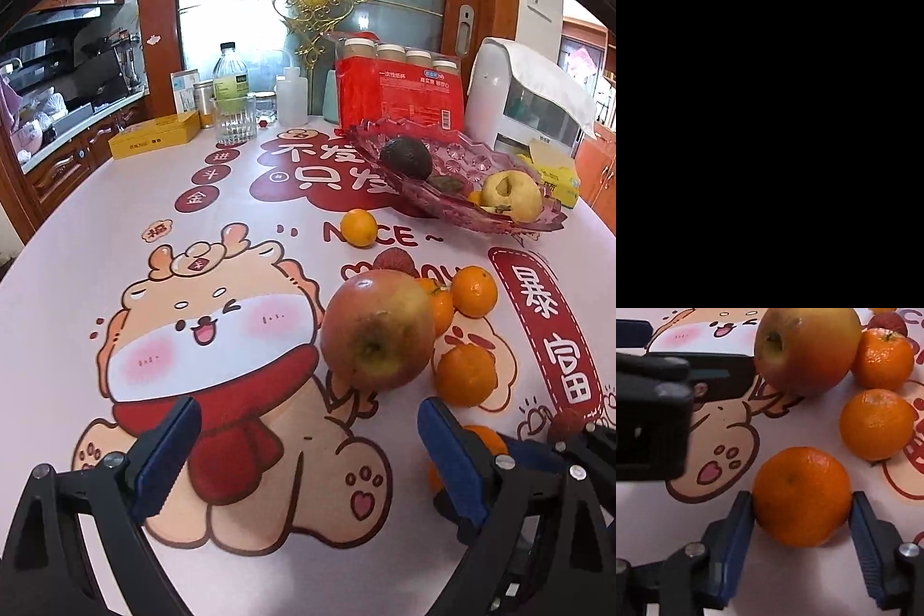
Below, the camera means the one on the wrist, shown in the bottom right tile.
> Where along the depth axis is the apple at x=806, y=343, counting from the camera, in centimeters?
approx. 12.5 cm
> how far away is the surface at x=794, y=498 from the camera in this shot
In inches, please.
approx. 4.2 in
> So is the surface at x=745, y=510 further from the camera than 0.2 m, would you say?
no
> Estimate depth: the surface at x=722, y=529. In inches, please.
approx. 3.8 in
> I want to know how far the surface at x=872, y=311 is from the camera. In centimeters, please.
approx. 20.9 cm
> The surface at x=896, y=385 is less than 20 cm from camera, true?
yes
